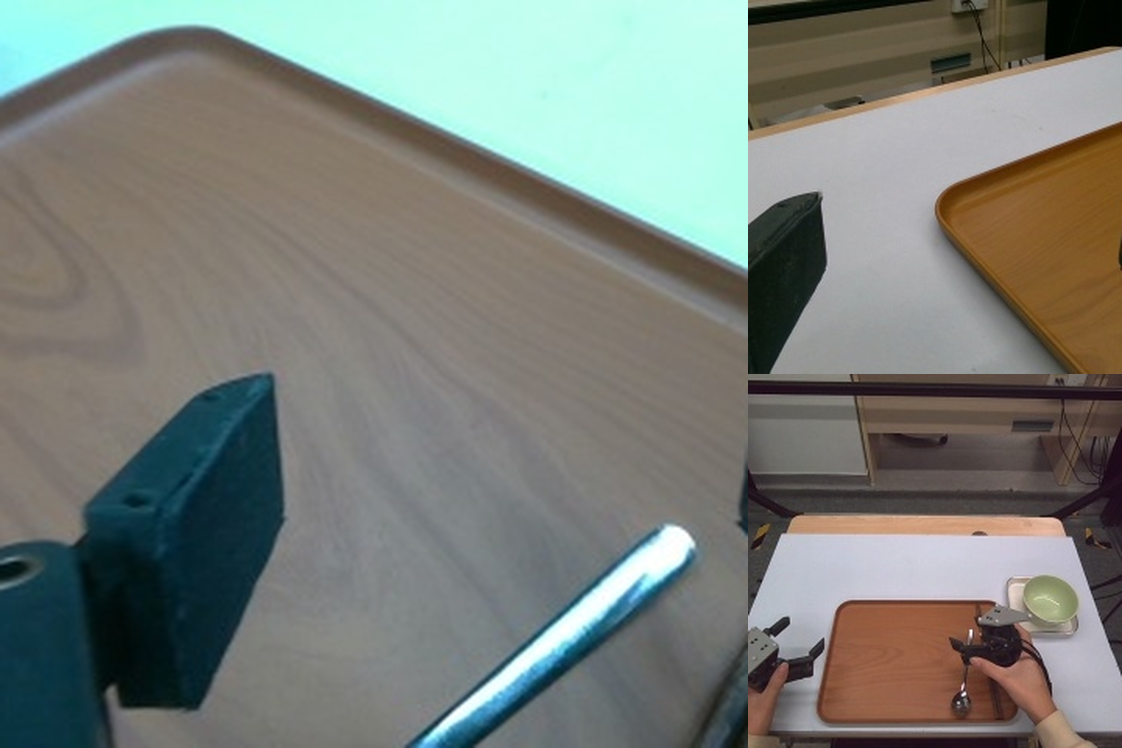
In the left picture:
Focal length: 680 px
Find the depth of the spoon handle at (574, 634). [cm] About 13.2 cm from the camera.
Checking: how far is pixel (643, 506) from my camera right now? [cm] Pixel (643, 506) sits about 14.6 cm away.
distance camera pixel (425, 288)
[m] Somewhere near 0.200 m.
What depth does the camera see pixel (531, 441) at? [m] The depth is 0.162 m.
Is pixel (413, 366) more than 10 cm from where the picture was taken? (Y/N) Y
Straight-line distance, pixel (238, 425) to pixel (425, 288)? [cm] It's about 12.3 cm.
